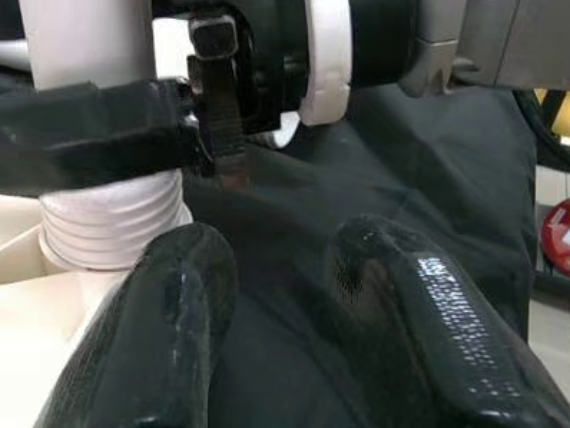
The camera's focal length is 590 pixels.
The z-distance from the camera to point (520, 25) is 16.2 cm.
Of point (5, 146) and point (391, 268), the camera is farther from point (5, 146).
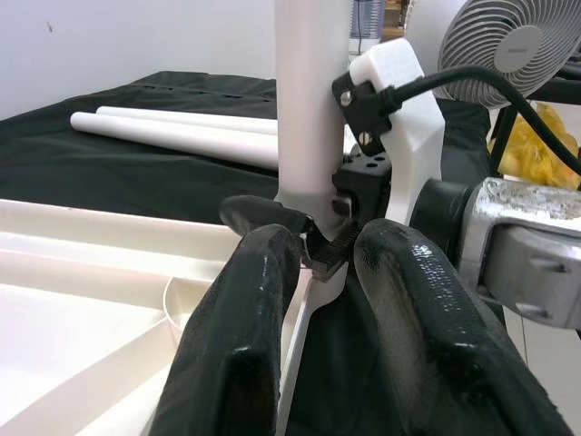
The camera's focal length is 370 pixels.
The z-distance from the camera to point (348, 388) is 19.7 cm.
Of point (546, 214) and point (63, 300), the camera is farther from point (63, 300).
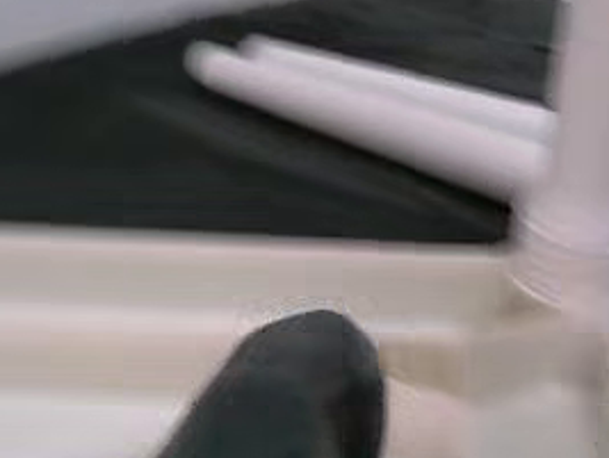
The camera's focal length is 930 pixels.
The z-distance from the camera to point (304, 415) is 7.3 cm.
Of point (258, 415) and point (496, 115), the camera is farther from point (496, 115).
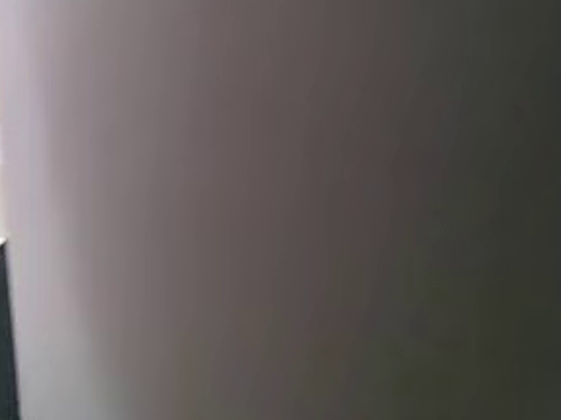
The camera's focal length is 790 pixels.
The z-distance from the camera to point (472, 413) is 6.7 cm.
